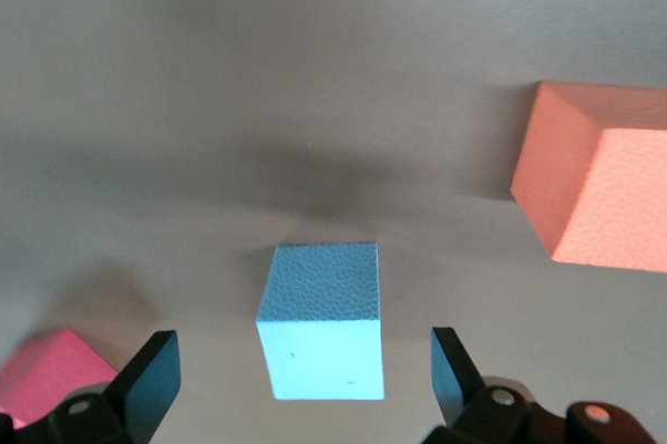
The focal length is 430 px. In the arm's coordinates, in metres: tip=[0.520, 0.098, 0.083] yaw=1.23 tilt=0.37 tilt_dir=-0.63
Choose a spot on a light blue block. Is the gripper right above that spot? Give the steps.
Light blue block: pixel (320, 308)
Where the gripper would land: (330, 213)
Offset right in the picture: about -0.001 m
Offset up in the picture: about -0.027 m
Picture right, in the arm's axes = (cos(yaw), sin(yaw)) = (cos(1.23), sin(1.23)) = (0.334, 0.942)
Picture up, in the arm's axes = (-sin(yaw), cos(yaw)) = (-0.942, 0.334)
Move = offset right * picture right + offset up * picture up = -0.001 * (0.334, 0.942) + (-0.027) * (-0.942, 0.334) = (0.025, -0.010) m
Target = tip + move = (0.520, 0.098) + (0.025, -0.010) = (0.545, 0.088) m
Distance to move = sqrt(0.025^2 + (-0.010)^2) = 0.027 m
Lined up (within 0.02 m)? 0.027 >= 0.02, so no
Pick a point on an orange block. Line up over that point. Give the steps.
Orange block: pixel (598, 186)
Where the gripper would land: (330, 213)
Offset right in the picture: about 0.107 m
Offset up in the picture: about 0.053 m
Picture right, in the arm's axes = (cos(yaw), sin(yaw)) = (cos(1.23), sin(1.23)) = (0.334, 0.942)
Picture up, in the arm's axes = (-sin(yaw), cos(yaw)) = (-0.942, 0.334)
Move = offset right * picture right + offset up * picture up = 0.107 * (0.334, 0.942) + 0.053 * (-0.942, 0.334) = (-0.014, 0.118) m
Target = tip + move = (0.520, 0.098) + (-0.014, 0.118) = (0.506, 0.216) m
Distance to move = sqrt((-0.014)^2 + 0.118^2) = 0.119 m
Lined up before moving (within 0.02 m)? 0.119 >= 0.02, so no
